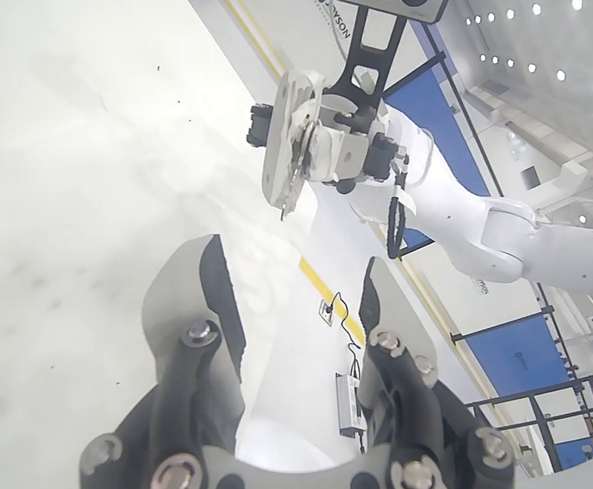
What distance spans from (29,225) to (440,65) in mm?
3118

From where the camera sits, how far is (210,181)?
41.1 centimetres

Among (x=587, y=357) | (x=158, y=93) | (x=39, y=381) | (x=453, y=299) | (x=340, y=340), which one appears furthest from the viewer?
(x=587, y=357)

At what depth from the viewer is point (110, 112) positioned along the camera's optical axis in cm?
32.4

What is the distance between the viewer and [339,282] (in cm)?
224.0

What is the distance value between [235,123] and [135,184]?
0.867 ft

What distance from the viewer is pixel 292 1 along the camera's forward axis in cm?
262.5

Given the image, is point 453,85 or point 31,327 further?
point 453,85

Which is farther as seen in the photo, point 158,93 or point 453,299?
point 453,299

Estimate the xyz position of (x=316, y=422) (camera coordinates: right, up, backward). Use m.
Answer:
(0.088, -0.789, -1.374)

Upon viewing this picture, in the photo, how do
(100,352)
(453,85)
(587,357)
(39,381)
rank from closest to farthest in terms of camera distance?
(39,381), (100,352), (453,85), (587,357)

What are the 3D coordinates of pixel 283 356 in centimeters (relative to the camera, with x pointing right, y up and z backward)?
(-5.7, -50.8, -144.6)

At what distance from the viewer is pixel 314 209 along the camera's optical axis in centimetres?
67.1

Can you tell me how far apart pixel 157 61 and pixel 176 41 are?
8.4 centimetres

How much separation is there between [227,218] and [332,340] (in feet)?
4.976

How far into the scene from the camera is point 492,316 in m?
3.786

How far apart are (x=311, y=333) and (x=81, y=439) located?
1.555m

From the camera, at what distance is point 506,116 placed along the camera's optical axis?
20.603 feet

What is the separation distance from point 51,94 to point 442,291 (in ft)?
13.284

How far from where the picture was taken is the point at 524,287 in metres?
3.479

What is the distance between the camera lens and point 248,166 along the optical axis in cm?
51.0

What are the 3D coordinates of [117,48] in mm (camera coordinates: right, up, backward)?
(-200, 219, -371)

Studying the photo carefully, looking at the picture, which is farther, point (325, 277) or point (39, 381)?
point (325, 277)
